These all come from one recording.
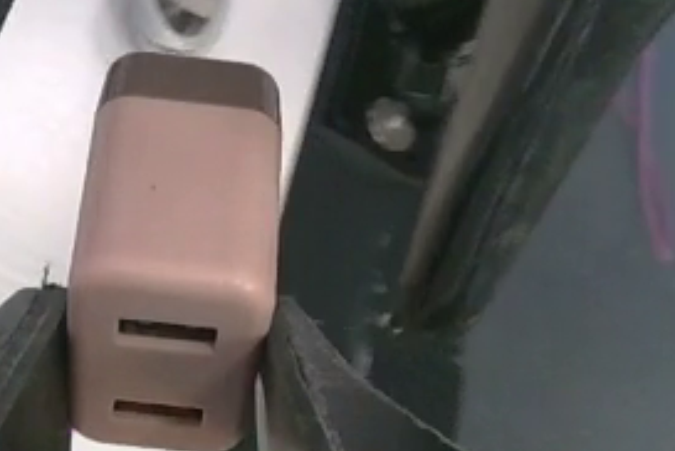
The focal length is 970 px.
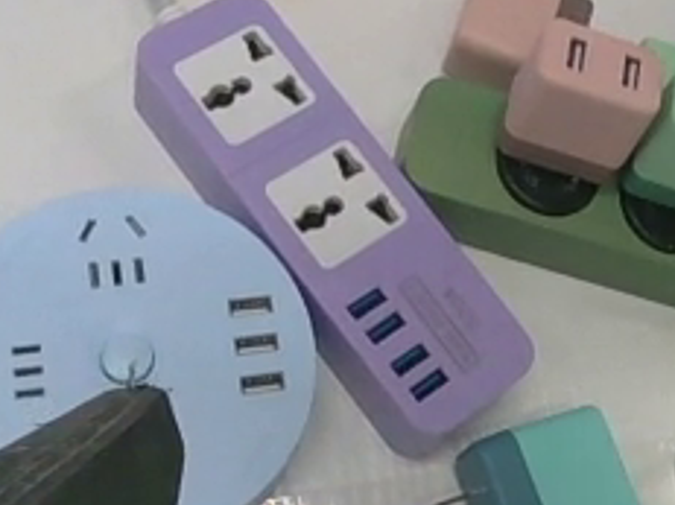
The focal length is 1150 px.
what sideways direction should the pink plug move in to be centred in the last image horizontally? left
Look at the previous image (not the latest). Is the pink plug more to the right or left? left
